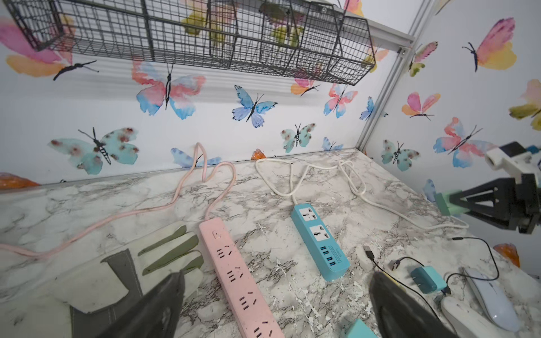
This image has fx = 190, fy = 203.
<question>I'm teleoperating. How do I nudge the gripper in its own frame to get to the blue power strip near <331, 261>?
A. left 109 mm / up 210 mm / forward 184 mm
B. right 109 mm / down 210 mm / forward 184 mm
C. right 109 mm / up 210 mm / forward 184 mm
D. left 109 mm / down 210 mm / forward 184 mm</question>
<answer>B</answer>
